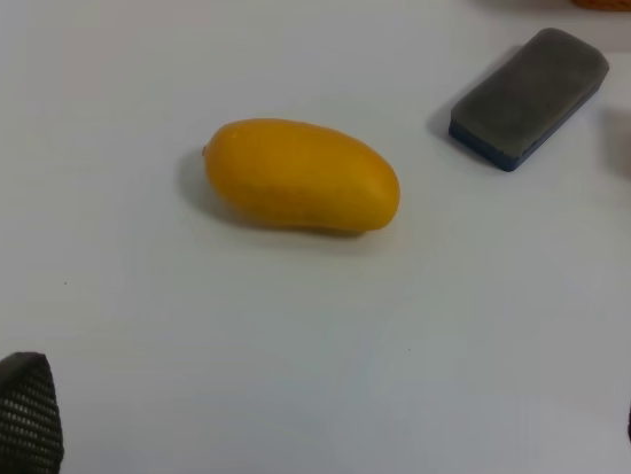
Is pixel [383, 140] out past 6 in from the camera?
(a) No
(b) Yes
(b) Yes
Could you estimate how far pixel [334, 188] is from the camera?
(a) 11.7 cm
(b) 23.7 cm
(b) 23.7 cm
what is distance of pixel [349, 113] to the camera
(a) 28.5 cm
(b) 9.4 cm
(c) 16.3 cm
(a) 28.5 cm
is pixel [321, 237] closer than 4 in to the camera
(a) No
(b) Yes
(a) No
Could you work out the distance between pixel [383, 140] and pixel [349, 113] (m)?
0.019 m.
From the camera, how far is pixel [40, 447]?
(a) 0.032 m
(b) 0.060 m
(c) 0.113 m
(c) 0.113 m
